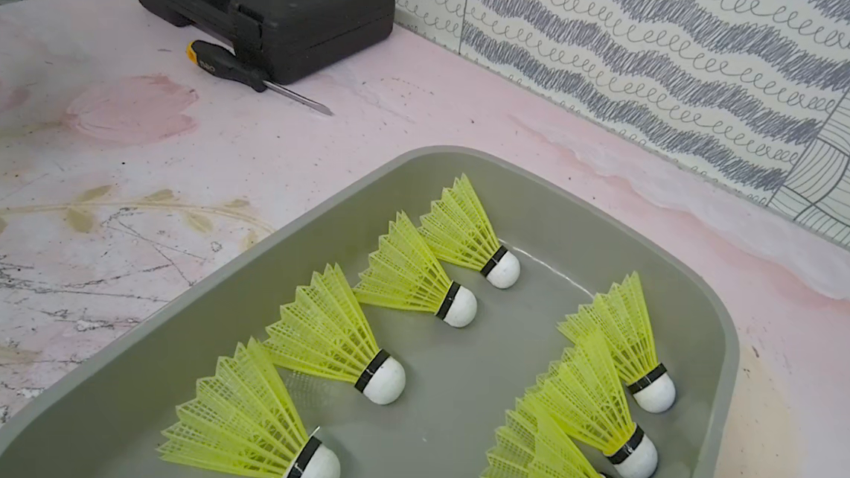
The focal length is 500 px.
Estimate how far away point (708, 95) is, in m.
0.521
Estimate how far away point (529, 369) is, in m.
0.332
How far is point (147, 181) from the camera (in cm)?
39.5
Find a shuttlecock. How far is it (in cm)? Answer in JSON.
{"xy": [240, 431], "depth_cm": 23.5}
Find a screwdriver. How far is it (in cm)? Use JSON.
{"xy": [211, 55], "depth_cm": 49.2}
